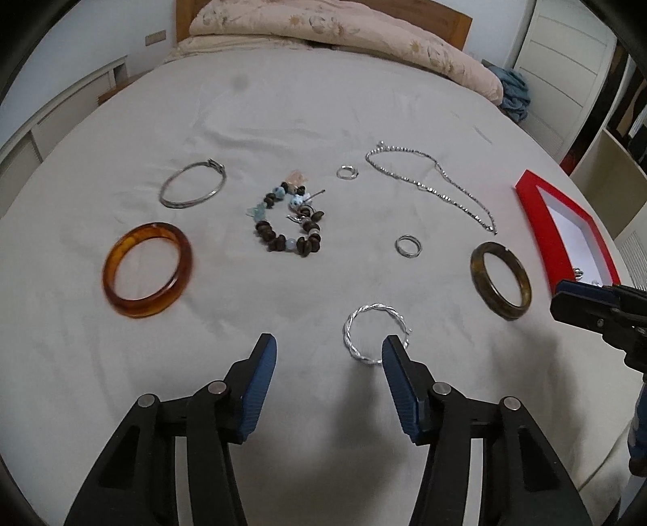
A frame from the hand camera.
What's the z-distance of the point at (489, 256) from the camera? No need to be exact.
roughly 197 millimetres

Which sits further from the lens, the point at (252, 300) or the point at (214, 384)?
the point at (252, 300)

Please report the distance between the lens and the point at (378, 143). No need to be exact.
roughly 273 millimetres

